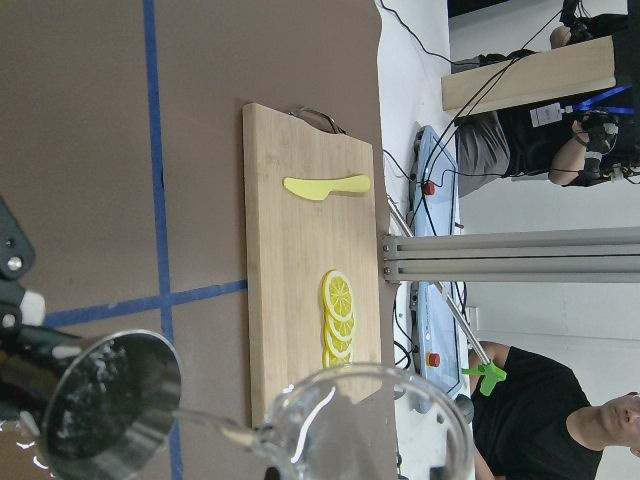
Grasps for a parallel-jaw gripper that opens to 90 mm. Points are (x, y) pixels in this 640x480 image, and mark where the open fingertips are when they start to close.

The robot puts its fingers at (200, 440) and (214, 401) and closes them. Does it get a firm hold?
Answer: Yes

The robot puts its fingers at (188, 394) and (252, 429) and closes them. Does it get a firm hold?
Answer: No

